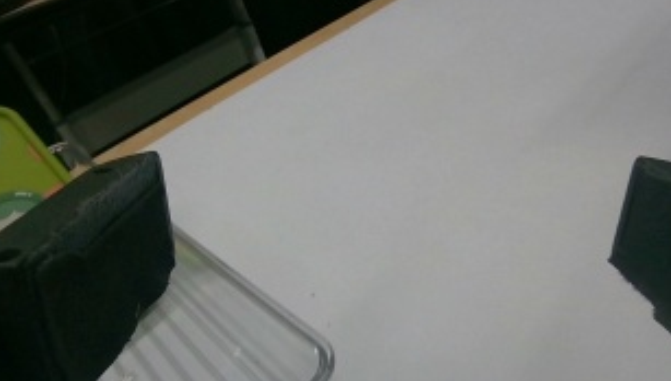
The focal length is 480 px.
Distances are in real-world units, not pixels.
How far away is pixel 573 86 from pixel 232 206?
0.246 metres

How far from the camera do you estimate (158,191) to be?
8.9cm

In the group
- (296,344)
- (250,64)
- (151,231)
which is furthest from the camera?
(250,64)

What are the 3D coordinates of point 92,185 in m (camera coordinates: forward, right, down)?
(0.080, -0.040, -0.001)

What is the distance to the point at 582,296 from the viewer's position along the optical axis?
18.8 cm

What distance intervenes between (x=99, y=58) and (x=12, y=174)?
1.623 m

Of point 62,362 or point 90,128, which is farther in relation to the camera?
point 90,128

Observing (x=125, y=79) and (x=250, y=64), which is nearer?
(x=125, y=79)

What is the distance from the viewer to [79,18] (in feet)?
5.280

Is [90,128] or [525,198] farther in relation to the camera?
[90,128]

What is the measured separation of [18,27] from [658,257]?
119.2 cm

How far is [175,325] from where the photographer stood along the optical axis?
9.51 inches

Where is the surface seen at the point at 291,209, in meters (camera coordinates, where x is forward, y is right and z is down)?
(0.296, -0.027, 0.012)

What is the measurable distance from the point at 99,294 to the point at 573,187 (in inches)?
9.13

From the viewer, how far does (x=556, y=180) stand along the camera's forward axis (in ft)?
0.812

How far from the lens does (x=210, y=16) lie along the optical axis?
6.197 ft

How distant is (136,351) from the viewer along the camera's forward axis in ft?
0.768

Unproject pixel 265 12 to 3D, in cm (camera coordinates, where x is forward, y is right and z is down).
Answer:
(233.0, -33.7, -86.8)

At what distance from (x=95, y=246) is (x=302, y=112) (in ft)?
1.135

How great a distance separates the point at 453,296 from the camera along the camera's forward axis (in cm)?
20.7

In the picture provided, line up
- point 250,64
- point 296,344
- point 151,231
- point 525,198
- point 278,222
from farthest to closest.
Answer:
point 250,64 → point 278,222 → point 525,198 → point 296,344 → point 151,231

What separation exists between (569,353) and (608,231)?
0.069 m

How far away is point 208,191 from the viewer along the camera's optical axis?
34.4cm
